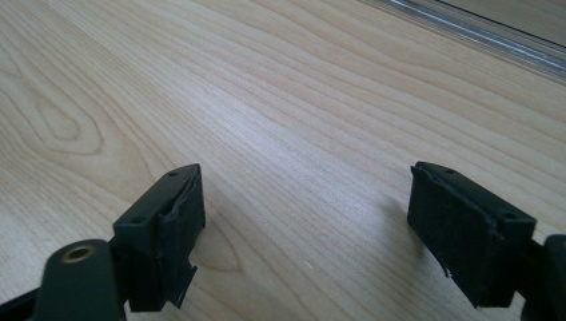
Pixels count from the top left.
The distance from the camera to the spot at (558, 127) is 12.4 cm.
The distance between the camera and the spot at (403, 150) comes out to 11.8 cm.
Of the spot at (262, 278) and the spot at (523, 64), the one in front from the camera's view is the spot at (262, 278).
For the spot at (48, 233) versus the spot at (306, 46), the deeper object is the spot at (306, 46).
The vector from the spot at (306, 46) to the spot at (192, 40) has a length of 6.0 cm.
The estimated depth of the spot at (192, 40) from the camera is 15.2 cm.
